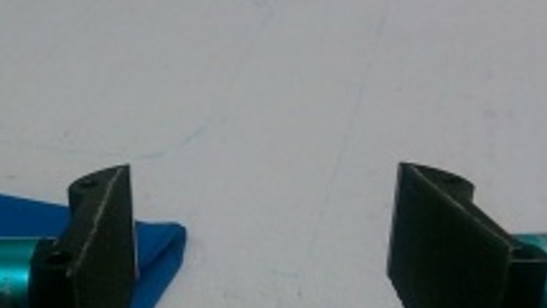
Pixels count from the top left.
In camera coordinates, point 380,164 has a depth of 25 cm.
From point 192,276 to point 380,164 it is 10 cm.
The depth at point 357,306 is 20 cm.
The segment joining point 375,210 and point 153,113 has a length of 13 cm.
As the crow flies, point 540,174 to point 347,306 is 10 cm.
The distance from the camera to point 192,276 is 21 cm.
Between point 153,113 and point 347,306, the one lying at greater depth is point 153,113.
The estimated depth of point 375,210 from the camera is 23 cm.
